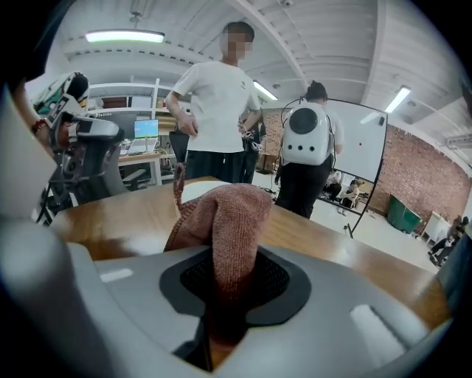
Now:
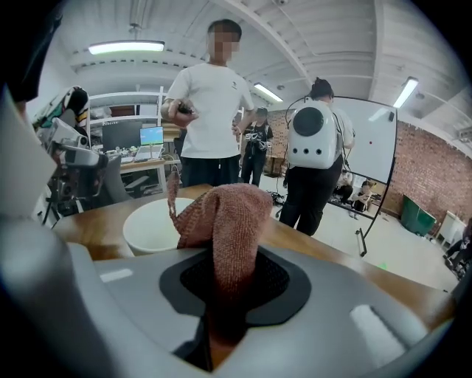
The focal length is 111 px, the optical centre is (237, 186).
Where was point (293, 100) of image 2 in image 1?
[288, 99]
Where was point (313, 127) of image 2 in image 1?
[308, 126]
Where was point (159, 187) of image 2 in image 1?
[152, 181]
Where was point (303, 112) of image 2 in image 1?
[299, 112]
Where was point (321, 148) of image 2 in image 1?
[314, 146]
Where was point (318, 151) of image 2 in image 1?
[312, 148]
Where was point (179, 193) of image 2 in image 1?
[185, 184]
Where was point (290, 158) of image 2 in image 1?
[285, 154]
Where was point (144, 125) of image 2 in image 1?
[138, 118]
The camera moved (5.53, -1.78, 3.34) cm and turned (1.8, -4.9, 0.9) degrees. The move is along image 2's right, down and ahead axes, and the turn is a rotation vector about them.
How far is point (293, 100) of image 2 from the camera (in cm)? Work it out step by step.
Same point in image 1: (288, 99)
Lens distortion: too large to triangulate
Depth by eye ≈ 305.2 cm
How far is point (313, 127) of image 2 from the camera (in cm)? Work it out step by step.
Same point in image 1: (308, 126)
Lens distortion: too large to triangulate
Depth by eye ≈ 49.8 cm
